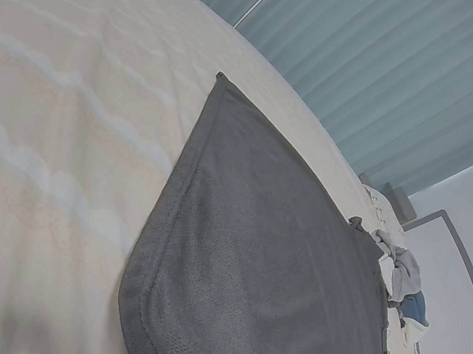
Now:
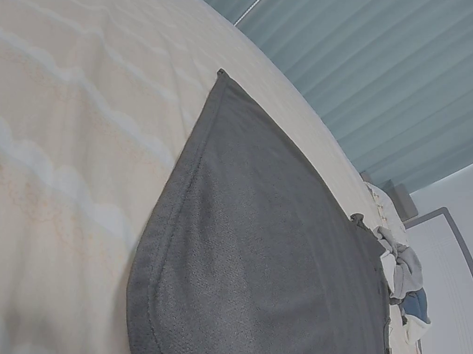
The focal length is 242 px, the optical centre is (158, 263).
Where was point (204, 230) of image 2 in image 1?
[201, 236]
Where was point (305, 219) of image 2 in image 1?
[303, 223]
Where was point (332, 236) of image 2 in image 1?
[330, 240]
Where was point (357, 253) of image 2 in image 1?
[356, 257]
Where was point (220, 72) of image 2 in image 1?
[219, 75]
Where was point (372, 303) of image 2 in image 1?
[370, 307]
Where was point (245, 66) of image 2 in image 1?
[244, 69]
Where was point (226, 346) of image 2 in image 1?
[222, 352]
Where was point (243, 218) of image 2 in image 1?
[241, 223]
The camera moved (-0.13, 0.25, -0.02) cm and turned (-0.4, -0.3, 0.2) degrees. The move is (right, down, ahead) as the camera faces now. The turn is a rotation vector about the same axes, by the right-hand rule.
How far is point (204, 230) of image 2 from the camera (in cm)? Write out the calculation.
In image 1: (201, 236)
Lens distortion: small
Corrected for the turn = (201, 236) rotated by (0.4, 0.3, -0.2) degrees = (202, 234)
Shift in y = 234 - 230 = 4 px, too small to triangulate
Depth ≈ 15.1 cm
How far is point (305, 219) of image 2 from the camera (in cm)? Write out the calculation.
In image 1: (303, 223)
Lens distortion: too large to triangulate
Depth ≈ 26.3 cm
